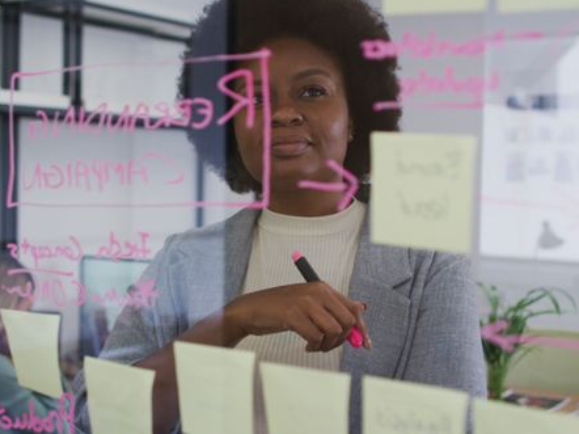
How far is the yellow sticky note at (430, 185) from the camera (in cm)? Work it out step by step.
Edge pixels: (425, 133), (425, 249)
Physical size ~ 11.1 cm
Apparent size = 249 - 133 = 116 px
Focal length ~ 800 px
Depth = focal length * physical size / apparent size = 800 * 11.1 / 116 = 76.6 cm
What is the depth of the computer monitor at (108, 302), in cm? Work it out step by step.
Edge pixels: (96, 256), (96, 355)
Physical size ~ 12.7 cm
Apparent size = 355 - 256 = 99 px
Depth = focal length * physical size / apparent size = 800 * 12.7 / 99 = 102.6 cm
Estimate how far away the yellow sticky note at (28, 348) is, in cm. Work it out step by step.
Edge pixels: (31, 311), (34, 391)
Physical size ~ 10.9 cm
Apparent size = sqrt((34 - 31)**2 + (391 - 311)**2) = 80 px
Depth = focal length * physical size / apparent size = 800 * 10.9 / 80 = 109.0 cm
